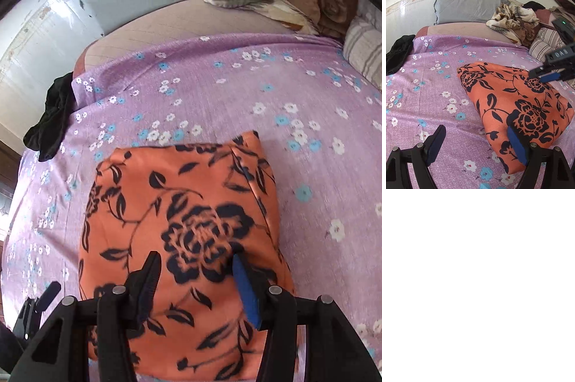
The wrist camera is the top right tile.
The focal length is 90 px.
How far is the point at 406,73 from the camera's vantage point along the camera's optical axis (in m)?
0.298

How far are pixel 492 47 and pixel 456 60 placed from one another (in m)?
0.281

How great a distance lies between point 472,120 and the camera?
183 millimetres

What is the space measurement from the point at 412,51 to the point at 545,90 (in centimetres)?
65.3

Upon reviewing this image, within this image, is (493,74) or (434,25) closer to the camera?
(493,74)

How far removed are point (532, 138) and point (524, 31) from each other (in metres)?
0.767

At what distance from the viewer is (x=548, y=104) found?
0.147 meters

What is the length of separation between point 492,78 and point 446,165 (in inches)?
7.22

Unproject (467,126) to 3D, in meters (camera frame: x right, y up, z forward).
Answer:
(-0.023, -0.057, 0.159)

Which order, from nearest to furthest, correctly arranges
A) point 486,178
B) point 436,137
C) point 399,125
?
point 436,137 → point 486,178 → point 399,125

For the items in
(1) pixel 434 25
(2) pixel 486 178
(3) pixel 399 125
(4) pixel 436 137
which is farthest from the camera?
(1) pixel 434 25

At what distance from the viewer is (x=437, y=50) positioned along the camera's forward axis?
464 millimetres

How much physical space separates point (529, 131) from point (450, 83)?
0.240m

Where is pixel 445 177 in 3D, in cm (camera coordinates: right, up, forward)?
(-5.0, -12.1, 8.8)

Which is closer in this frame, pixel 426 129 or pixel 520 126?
pixel 520 126

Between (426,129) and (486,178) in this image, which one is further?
(426,129)

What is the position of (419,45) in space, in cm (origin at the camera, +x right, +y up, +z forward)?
(-35.2, 29.8, 40.5)

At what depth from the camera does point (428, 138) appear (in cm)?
7.0

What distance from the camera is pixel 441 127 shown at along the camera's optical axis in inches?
3.60

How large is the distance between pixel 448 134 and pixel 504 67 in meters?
0.221

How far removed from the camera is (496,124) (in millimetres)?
119

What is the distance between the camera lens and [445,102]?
209mm

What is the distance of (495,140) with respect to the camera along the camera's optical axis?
10.8cm
